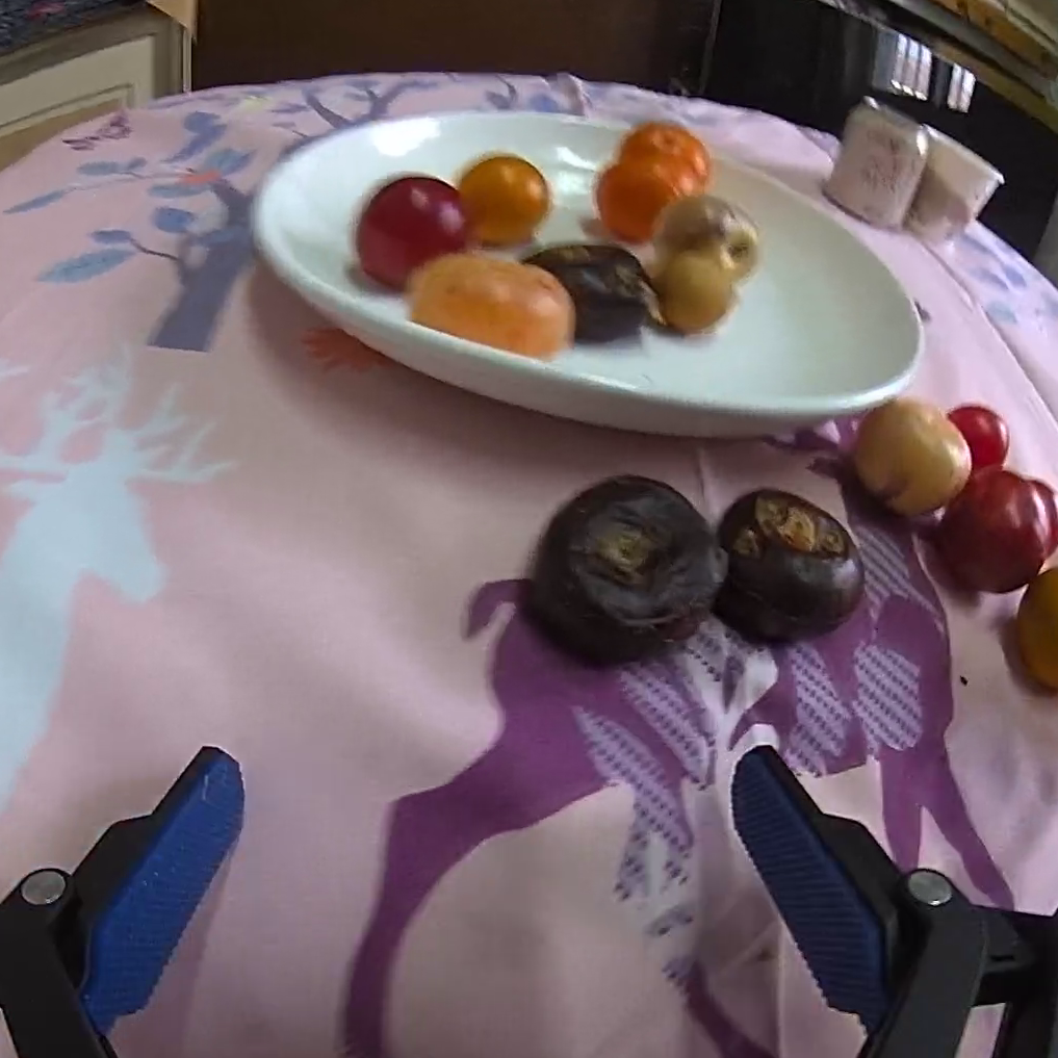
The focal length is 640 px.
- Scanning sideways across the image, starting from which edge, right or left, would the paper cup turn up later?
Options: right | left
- left
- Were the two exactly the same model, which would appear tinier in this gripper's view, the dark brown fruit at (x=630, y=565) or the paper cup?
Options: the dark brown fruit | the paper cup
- the paper cup
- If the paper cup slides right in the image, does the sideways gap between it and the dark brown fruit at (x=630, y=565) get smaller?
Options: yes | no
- no
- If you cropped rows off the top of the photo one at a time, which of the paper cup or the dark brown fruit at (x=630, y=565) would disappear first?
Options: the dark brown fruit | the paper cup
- the paper cup
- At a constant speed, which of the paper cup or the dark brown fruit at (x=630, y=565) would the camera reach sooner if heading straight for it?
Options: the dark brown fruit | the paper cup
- the dark brown fruit
